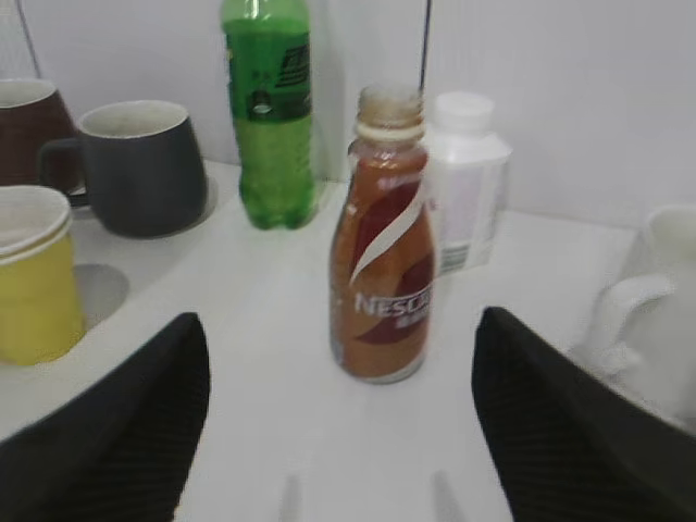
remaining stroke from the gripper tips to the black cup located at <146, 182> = 12.1in.
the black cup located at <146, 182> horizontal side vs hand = Left.
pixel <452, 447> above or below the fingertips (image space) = Below.
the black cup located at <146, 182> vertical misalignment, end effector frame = 2.3in down.
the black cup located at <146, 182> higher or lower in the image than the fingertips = Higher.
